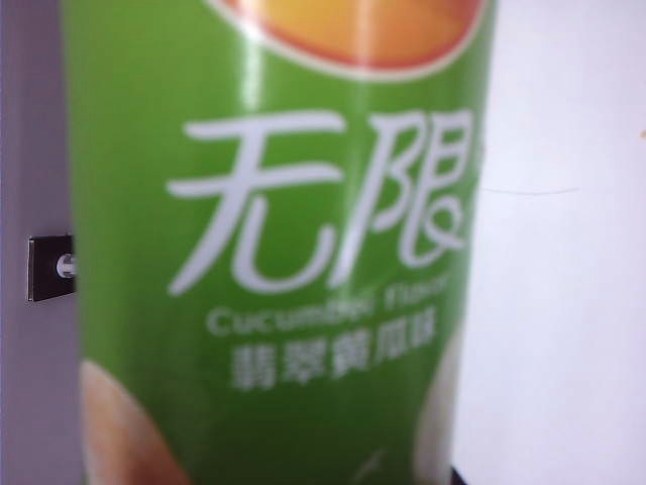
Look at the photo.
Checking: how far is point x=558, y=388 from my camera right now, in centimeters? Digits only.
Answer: 21.4
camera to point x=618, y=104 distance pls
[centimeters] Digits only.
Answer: 20.1
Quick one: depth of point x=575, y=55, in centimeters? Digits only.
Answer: 20.4
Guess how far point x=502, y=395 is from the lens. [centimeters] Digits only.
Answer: 22.0
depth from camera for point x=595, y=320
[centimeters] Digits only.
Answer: 20.8
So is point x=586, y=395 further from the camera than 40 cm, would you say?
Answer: nope
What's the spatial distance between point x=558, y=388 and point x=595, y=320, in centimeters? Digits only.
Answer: 3.6
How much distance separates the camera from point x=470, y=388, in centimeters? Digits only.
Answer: 22.3
